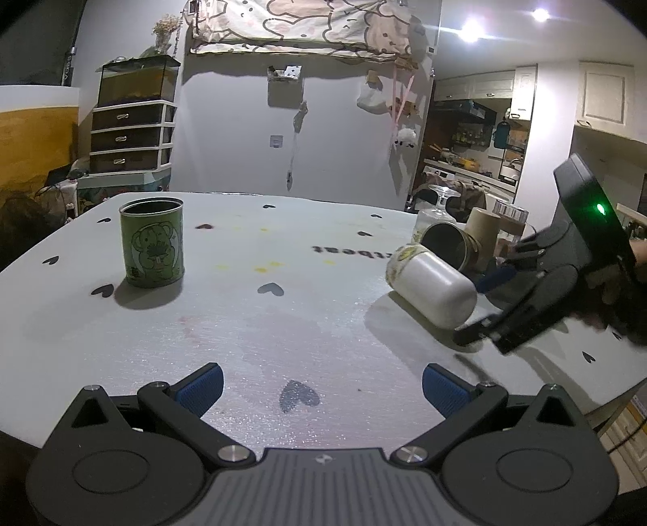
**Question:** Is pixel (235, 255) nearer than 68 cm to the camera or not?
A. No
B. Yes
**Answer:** B.

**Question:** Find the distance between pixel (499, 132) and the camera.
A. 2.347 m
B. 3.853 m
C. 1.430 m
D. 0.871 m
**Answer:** A.

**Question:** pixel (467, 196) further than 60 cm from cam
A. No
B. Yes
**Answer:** B.

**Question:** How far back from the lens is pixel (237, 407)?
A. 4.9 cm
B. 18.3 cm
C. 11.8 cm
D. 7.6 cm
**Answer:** B.

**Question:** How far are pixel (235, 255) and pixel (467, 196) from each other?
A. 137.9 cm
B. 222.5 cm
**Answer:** A.

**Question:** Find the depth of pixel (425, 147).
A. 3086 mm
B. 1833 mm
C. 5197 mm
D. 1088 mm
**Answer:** A.

